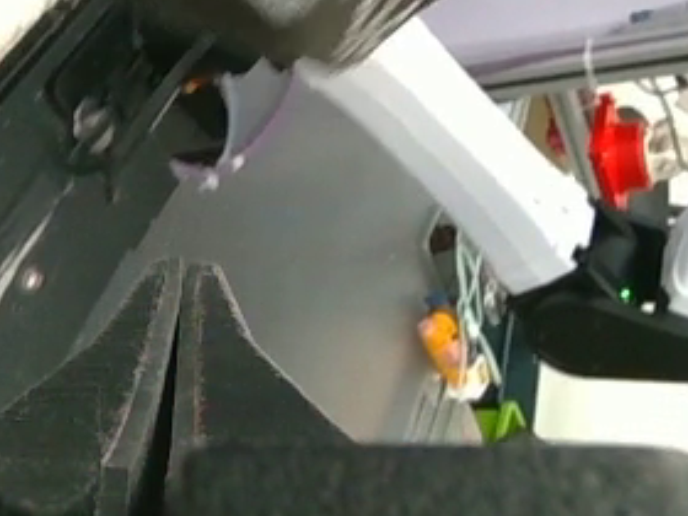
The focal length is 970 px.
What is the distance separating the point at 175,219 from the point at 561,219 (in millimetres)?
233

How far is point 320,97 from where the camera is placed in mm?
789

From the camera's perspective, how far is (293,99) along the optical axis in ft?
2.460

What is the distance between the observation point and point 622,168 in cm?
153.6

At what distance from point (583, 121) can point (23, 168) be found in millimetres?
1138

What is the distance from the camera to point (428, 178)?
56.0cm

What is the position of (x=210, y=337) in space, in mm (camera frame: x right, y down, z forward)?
(-15, 9, 109)

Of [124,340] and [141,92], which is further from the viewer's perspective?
[141,92]

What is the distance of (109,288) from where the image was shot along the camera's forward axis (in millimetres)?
548

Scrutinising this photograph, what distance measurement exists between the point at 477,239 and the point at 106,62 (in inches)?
9.40

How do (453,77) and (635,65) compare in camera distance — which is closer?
(453,77)

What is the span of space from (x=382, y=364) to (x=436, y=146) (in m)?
0.357

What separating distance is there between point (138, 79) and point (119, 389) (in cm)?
49.4

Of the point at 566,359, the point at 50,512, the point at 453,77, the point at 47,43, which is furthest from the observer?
the point at 566,359

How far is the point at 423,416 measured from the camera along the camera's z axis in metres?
0.934

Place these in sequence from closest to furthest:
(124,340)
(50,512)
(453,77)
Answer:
(50,512), (124,340), (453,77)

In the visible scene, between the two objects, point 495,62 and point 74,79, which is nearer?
point 74,79

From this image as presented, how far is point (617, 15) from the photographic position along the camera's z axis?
0.830m

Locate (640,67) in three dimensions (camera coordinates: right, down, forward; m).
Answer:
(0.244, -0.159, 0.819)

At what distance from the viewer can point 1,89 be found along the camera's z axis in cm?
48.0

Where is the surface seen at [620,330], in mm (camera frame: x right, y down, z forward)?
(153, 39, 567)

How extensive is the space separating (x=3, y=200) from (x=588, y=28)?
21.86 inches

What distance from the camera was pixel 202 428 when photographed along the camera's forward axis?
0.084 meters
